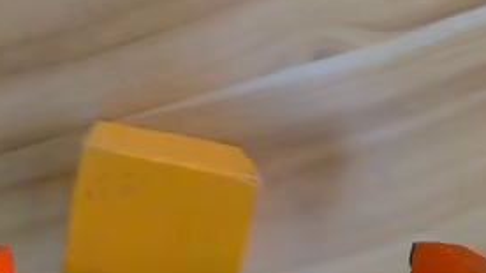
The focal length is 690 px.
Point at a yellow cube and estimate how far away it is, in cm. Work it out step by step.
Pixel: (161, 213)
Edge pixels: (72, 211), (245, 244)
Size in the image = √((245 − 72)² + (244 − 211)²) = 176 px
True size ≈ 3.9 cm
Depth = focal length × true size ÷ size in the image = 690 × 3.9 ÷ 176 = 15.3 cm
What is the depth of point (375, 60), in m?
0.182
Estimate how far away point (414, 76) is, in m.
0.184
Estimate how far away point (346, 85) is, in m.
0.184
